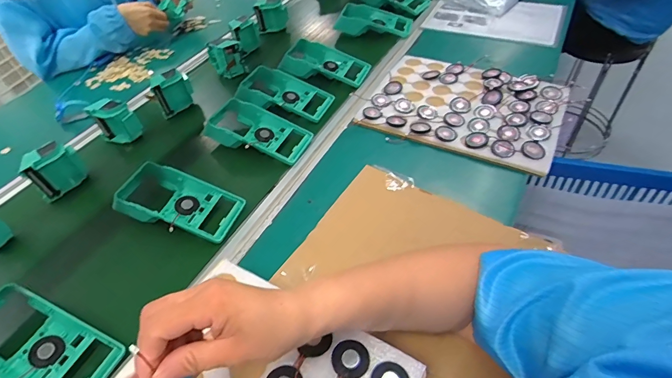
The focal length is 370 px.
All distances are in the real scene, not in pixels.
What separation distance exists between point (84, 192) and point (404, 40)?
2.496 ft

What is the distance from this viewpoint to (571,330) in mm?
266

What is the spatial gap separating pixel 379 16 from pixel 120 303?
2.831 feet

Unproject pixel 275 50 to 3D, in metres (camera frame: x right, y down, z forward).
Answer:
(-0.166, -0.380, 1.004)

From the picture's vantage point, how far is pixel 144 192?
1.890 ft

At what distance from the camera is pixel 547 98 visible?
674 millimetres

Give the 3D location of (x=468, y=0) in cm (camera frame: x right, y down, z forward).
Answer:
(36.4, -51.9, 100.9)

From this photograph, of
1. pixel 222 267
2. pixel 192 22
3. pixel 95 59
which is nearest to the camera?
pixel 222 267

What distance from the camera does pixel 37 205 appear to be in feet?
2.004

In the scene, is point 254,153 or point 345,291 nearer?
point 345,291

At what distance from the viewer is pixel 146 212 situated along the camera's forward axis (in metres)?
0.526

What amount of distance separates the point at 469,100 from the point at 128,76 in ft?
2.631

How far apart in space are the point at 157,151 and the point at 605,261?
1143 millimetres

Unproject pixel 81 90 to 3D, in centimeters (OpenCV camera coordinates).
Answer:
(-61.6, -23.8, 88.8)

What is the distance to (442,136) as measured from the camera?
62.5 centimetres

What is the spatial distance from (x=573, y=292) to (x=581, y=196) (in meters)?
0.754

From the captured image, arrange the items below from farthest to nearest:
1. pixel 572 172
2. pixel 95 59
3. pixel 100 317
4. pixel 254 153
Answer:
pixel 95 59, pixel 572 172, pixel 254 153, pixel 100 317

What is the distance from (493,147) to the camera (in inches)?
23.33

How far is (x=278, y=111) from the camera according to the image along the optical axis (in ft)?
2.378

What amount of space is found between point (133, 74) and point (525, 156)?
35.22 inches

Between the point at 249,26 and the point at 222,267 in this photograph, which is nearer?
the point at 222,267

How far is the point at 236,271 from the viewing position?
1.339 ft
